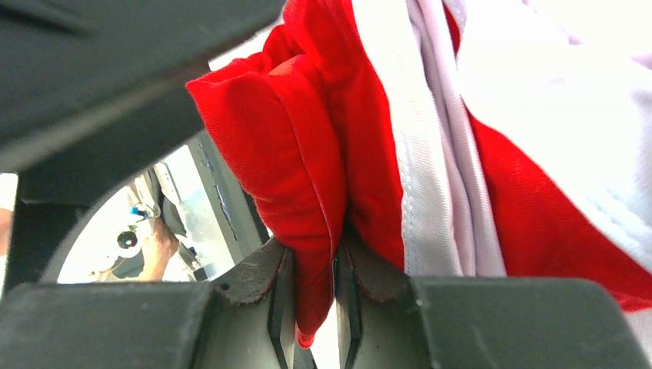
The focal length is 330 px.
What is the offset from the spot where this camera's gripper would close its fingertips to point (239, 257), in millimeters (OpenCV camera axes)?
(-91, 65, 225)

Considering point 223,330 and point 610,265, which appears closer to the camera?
point 223,330

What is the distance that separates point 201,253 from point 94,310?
73.0cm

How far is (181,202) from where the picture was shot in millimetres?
646

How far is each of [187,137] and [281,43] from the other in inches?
2.29

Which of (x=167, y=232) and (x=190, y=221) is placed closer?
(x=190, y=221)

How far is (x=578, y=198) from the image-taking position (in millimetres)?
67

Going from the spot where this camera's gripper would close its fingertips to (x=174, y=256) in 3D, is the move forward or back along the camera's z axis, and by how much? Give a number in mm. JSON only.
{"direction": "forward", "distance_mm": 882}

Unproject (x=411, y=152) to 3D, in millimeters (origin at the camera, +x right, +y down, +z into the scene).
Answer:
(21, -8, 79)

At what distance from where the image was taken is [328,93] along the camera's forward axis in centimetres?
9.9

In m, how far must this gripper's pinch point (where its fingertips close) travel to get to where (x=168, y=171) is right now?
0.567

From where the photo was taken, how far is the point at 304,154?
0.091 meters

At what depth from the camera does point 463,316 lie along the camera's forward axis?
32 mm

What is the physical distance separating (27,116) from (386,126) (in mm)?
75

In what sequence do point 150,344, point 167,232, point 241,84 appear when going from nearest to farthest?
point 150,344 → point 241,84 → point 167,232

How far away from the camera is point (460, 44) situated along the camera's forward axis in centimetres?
7.6

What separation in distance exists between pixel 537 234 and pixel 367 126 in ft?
0.164

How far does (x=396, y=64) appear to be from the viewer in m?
0.077

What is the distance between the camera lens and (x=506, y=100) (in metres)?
0.073

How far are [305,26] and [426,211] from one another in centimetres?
6.2

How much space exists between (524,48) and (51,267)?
168 mm

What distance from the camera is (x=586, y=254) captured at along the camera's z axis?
0.071 meters

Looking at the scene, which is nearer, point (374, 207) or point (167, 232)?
point (374, 207)

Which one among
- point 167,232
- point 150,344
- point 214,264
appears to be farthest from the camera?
point 167,232

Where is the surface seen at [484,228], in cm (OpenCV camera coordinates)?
(4.0, 1.1, 8.2)

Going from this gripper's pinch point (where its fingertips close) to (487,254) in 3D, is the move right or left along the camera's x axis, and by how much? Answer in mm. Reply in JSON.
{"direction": "right", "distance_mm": 45}

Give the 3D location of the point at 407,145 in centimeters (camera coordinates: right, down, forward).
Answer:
(2.0, -0.9, 7.9)
